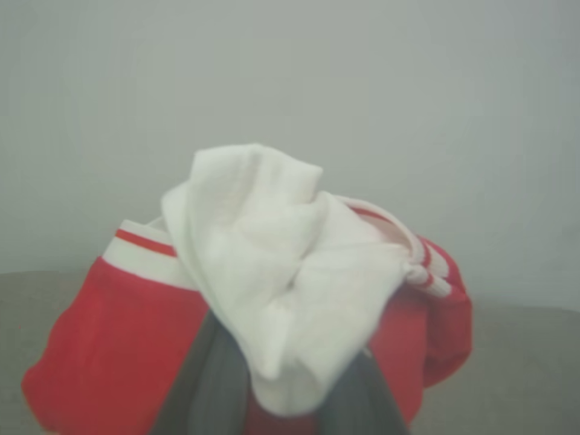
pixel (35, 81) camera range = 0.431 metres.
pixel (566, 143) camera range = 0.555 metres.
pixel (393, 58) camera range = 0.464 metres.
